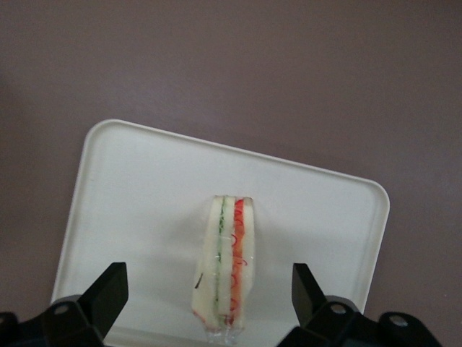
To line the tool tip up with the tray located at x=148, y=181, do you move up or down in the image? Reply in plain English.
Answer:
Needs to go up.
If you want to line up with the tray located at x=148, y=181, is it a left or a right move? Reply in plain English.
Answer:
Left, judging by the image.
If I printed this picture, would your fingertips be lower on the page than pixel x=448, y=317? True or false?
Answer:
False.
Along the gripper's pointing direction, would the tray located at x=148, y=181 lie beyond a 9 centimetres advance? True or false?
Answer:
True
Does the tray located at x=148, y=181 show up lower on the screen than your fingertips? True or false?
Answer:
False.
